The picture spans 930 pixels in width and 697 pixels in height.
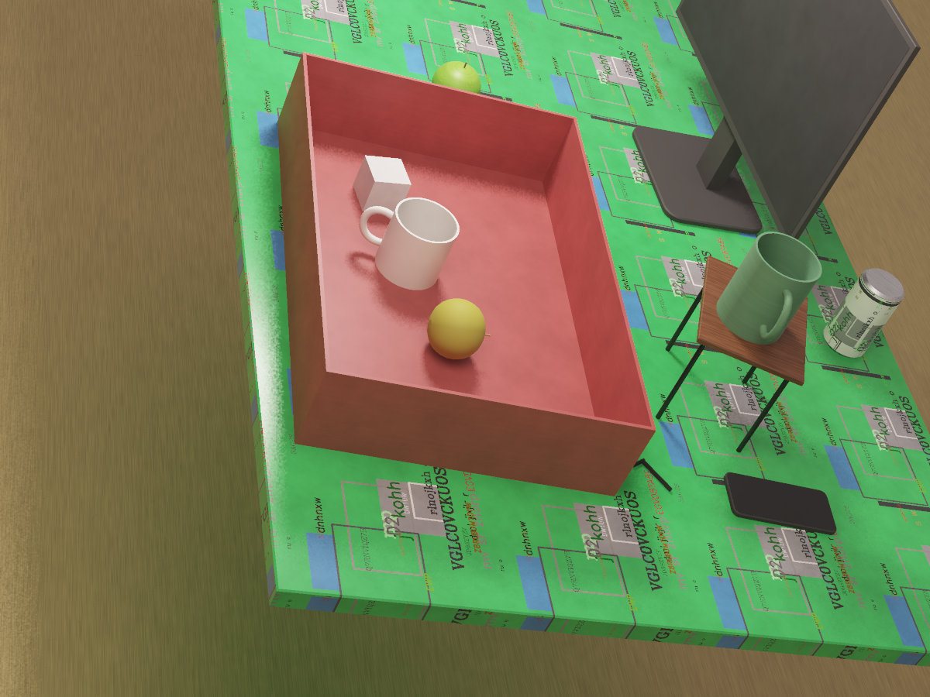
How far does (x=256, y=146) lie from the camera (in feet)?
7.606

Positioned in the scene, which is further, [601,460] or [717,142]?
[717,142]

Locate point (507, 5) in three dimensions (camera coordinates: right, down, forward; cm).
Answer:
(6.9, -56.1, 282.7)

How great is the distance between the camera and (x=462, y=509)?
6.471 ft

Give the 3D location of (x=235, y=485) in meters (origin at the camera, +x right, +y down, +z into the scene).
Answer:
(-0.376, 0.225, 2.838)

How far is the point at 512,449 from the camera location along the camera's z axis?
2.000m

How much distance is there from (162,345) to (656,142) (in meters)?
0.943

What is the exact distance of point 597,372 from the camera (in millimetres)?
2184

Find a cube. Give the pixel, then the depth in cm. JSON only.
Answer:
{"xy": [381, 183], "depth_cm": 226.8}

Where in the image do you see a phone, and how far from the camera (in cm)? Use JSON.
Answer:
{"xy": [779, 503], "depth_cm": 216.6}

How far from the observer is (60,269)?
120.13 inches

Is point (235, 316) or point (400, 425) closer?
point (400, 425)

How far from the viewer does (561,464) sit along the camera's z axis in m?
2.027

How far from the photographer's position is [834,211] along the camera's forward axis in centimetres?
413.4

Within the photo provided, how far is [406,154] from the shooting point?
2.423 meters

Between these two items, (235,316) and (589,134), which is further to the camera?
(235,316)

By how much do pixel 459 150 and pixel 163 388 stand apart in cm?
78.8

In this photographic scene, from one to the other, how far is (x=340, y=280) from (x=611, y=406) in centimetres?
37.6

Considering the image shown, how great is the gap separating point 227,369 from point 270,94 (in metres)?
0.737
